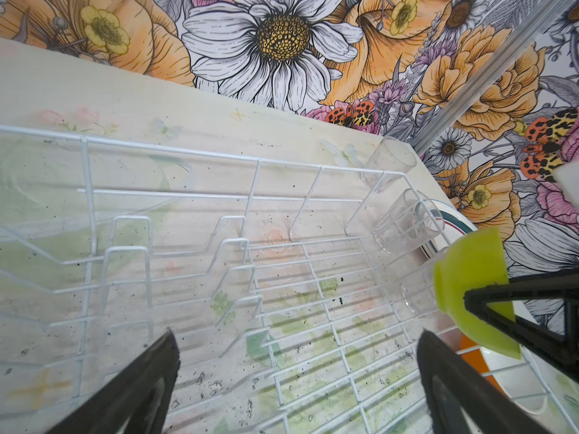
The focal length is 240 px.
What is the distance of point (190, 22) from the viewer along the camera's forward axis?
1.326 ft

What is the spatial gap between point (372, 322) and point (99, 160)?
405 mm

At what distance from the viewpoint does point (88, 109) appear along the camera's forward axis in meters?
0.342

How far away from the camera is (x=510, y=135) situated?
60.4cm

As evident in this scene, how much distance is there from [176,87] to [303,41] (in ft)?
0.841

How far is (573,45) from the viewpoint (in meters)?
0.505

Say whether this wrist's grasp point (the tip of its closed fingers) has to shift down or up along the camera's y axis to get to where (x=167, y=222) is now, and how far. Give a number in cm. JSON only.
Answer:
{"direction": "up", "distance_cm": 4.3}

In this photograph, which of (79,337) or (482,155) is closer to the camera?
(79,337)

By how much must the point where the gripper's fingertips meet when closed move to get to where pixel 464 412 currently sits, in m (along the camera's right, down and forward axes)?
(0.053, 0.011, -0.017)

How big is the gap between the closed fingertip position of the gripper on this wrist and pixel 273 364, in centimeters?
19.0

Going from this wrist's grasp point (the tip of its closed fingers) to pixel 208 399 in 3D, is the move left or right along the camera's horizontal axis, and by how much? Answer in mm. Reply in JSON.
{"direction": "left", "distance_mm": 73}

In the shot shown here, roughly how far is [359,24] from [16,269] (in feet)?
1.986

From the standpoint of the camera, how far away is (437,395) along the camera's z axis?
0.279ft

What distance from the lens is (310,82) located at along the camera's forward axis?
54.1cm

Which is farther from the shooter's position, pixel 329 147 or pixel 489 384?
pixel 329 147

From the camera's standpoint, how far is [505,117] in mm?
613

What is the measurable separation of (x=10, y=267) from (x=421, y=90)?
82.3 centimetres

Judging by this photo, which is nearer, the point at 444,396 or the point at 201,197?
the point at 444,396

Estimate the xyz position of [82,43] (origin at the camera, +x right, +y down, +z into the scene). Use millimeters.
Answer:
(-329, -258, 393)

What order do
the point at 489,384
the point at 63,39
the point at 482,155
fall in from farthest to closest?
the point at 482,155, the point at 63,39, the point at 489,384

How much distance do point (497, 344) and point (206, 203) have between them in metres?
0.339

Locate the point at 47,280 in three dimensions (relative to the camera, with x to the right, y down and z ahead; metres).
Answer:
(-0.213, 0.052, 0.226)

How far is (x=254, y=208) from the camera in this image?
14.38 inches

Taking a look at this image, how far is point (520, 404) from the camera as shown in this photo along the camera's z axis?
1.025 ft

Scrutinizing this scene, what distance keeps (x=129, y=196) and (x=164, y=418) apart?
10.67 inches

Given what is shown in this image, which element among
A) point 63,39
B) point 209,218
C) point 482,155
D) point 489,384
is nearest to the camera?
point 489,384

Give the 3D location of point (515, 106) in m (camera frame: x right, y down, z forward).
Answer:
(0.581, -0.266, 0.594)
